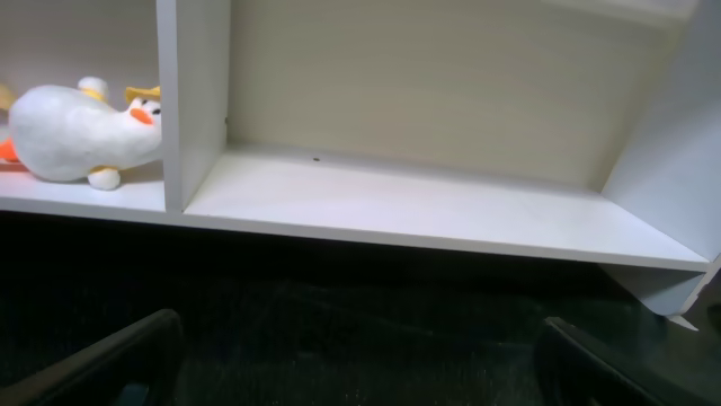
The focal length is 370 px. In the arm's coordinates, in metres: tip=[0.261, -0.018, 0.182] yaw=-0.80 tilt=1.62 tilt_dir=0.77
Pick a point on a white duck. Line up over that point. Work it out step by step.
White duck: pixel (79, 140)
Spot straight below the gripper: below the picture
Error right in the picture ≈ -0.222 m
Error up in the picture ≈ 0.206 m
Picture right, in the arm's axes = (cos(yaw), sin(yaw)) = (cos(-0.80), sin(-0.80)) = (0.697, -0.717)
Picture up, in the arm's axes = (-sin(yaw), cos(yaw)) = (0.717, 0.697)
Move = error right × picture right + error up × picture up = -0.222 × (0.697, -0.717) + 0.206 × (0.717, 0.697) = (-0.007, 0.303) m
Goal = tip + move = (0.261, -0.018) + (-0.007, 0.303) = (0.254, 0.285) m
Length of the move = √((-0.007)² + 0.303²) = 0.303 m
Lined up before moving (within 0.02 m)? 0.303 ≥ 0.02, so no
